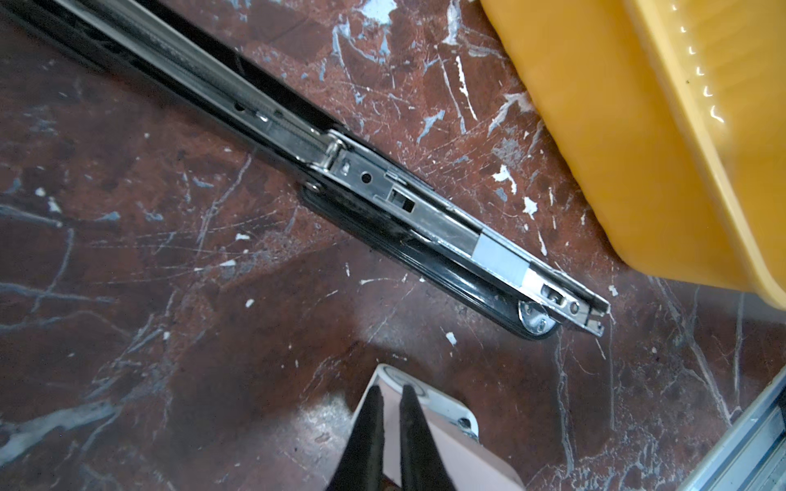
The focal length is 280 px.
I'd like to know the vertical offset, gripper frame, from my fingers' line to the yellow tray near (656, 82). up: 9.2 centimetres
left or right of the jaws: the yellow tray near (656, 82) right
How far is it, along the gripper's heading, from the fingertips to the yellow tray near (656, 82)? 5.2 centimetres
